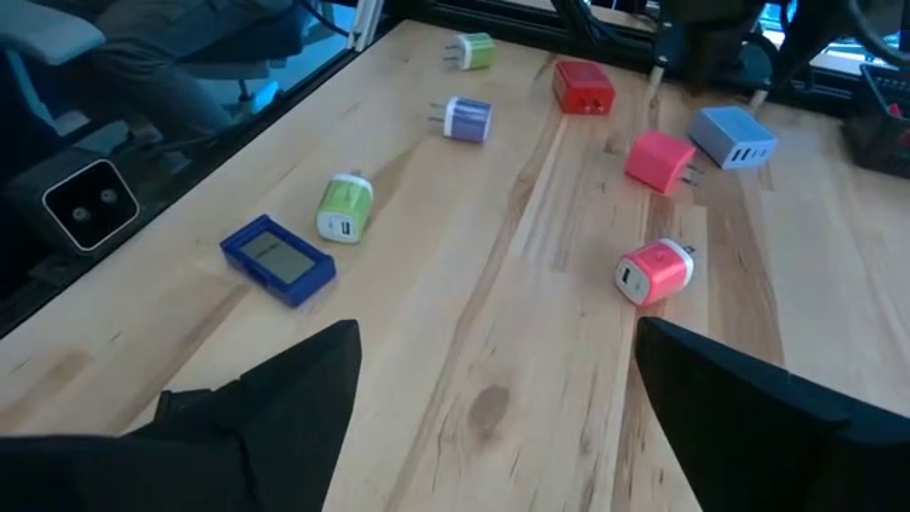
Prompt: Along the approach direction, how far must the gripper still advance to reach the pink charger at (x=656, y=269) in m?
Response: About 0.157 metres

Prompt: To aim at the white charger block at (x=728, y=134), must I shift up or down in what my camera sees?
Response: Up

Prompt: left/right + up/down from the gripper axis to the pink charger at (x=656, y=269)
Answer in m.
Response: Right 0.102 metres, then down 0.048 metres

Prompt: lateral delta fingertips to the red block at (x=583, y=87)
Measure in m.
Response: Right 0.098 metres

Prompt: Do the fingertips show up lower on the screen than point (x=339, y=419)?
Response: No

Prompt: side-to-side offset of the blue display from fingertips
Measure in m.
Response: Left 0.131 metres

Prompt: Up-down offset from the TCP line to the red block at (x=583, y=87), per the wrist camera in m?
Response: Up 0.051 metres

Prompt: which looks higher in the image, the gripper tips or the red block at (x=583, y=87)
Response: The red block at (x=583, y=87)

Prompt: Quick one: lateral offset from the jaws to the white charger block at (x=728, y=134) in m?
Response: Right 0.212 metres

